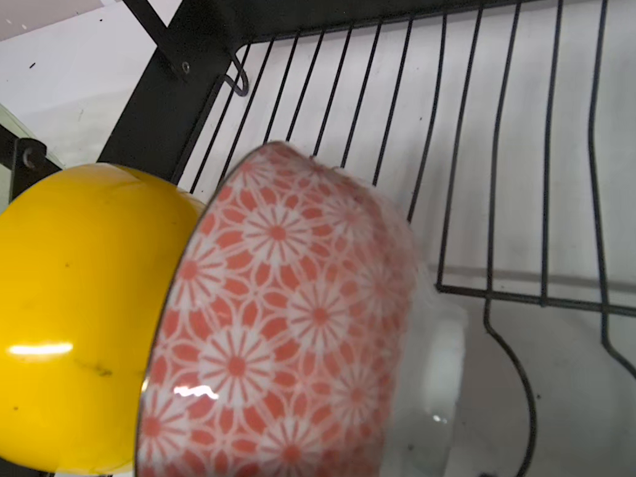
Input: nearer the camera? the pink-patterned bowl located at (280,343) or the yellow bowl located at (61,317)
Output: pink-patterned bowl
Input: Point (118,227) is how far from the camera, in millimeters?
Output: 125
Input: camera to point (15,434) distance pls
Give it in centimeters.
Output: 11.7
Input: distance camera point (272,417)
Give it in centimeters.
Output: 7.6
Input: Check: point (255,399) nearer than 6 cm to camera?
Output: no
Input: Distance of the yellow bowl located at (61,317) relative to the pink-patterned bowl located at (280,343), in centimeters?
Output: 7.3
